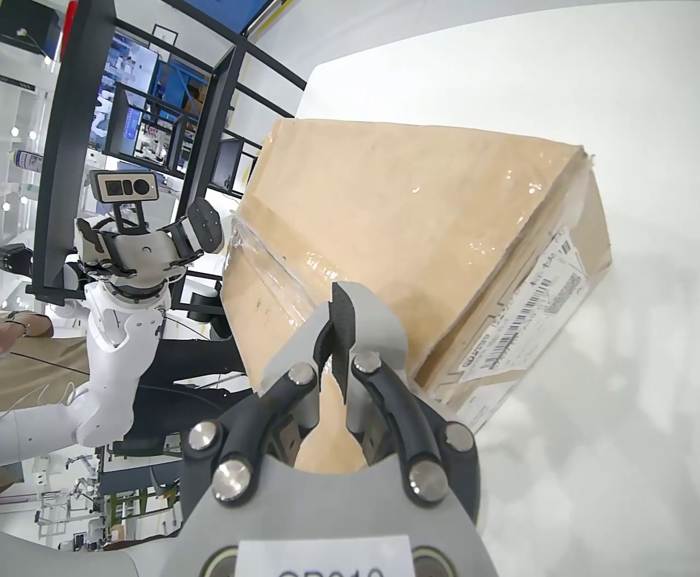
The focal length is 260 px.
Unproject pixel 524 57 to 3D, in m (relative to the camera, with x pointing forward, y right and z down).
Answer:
(0.253, 0.188, -0.244)

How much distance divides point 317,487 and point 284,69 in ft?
2.963

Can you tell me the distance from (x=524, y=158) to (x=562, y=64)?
0.244m

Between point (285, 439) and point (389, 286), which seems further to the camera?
point (389, 286)

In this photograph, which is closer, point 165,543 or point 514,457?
point 514,457

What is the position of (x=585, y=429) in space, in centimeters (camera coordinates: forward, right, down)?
(18.9, 18.2, 10.5)

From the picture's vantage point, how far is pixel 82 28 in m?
0.479

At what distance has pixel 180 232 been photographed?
29.3 cm

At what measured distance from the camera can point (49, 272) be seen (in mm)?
674

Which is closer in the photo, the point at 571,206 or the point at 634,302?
the point at 571,206

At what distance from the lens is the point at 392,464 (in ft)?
0.205

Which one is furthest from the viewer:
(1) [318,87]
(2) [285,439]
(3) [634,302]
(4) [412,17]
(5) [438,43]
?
(4) [412,17]

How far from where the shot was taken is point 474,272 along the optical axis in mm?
105

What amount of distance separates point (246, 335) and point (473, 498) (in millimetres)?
241

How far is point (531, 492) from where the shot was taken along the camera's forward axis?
0.209 meters

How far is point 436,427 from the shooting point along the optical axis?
0.231ft

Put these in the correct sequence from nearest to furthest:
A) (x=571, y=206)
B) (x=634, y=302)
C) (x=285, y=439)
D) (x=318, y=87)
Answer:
(x=285, y=439) < (x=571, y=206) < (x=634, y=302) < (x=318, y=87)

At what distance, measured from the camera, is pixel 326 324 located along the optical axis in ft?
0.350

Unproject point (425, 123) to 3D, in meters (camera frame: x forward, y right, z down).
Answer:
(0.341, 0.107, -0.219)

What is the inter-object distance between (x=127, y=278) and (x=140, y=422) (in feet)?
2.517

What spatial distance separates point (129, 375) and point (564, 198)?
1.940 ft

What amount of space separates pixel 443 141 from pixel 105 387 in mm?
594

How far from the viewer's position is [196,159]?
2.928ft
